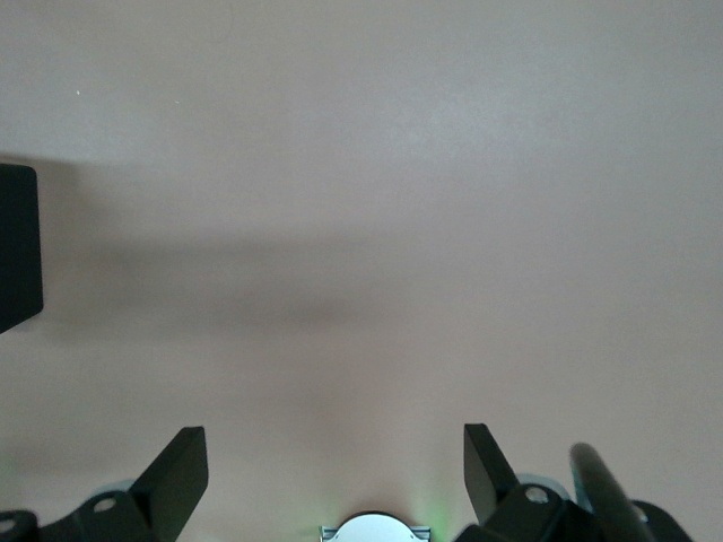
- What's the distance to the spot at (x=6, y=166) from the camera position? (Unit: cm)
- 57.1 centimeters
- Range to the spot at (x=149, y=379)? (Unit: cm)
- 70.1 centimeters
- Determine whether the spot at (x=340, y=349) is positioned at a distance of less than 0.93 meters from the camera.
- yes
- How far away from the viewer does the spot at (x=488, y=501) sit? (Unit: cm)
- 12.2 centimeters
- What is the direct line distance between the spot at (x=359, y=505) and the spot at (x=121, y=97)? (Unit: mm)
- 730 millimeters
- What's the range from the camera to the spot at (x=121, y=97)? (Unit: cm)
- 60.1 centimeters
